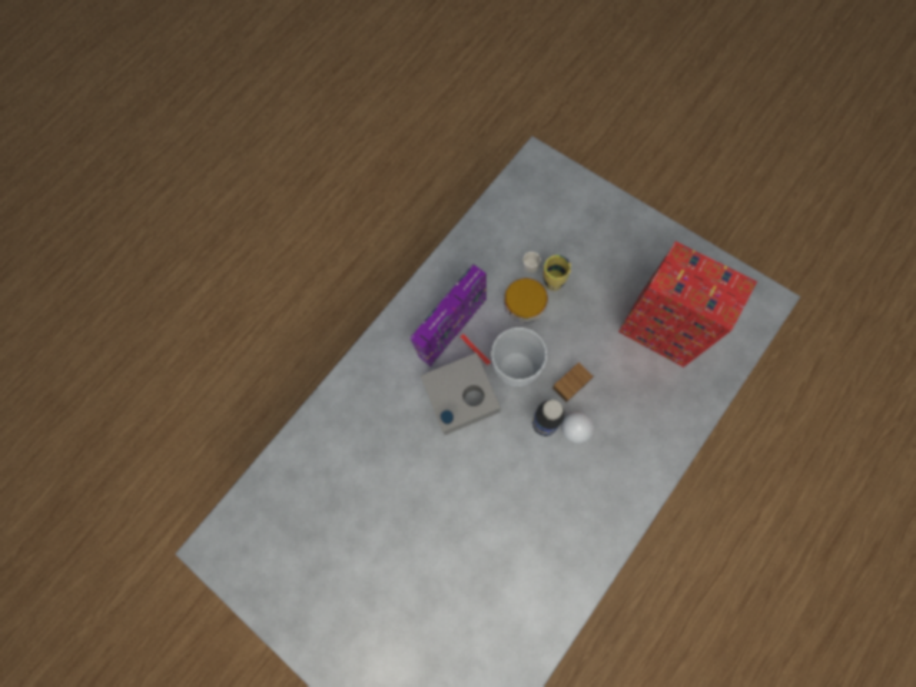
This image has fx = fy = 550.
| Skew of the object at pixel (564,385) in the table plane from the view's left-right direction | 42° |
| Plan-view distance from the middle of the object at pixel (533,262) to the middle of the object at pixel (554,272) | 5.8 cm |
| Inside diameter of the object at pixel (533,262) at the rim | 3.1 cm |
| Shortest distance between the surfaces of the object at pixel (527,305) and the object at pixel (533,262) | 2.4 cm |
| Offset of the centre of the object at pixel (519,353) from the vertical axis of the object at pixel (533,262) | 22.1 cm |
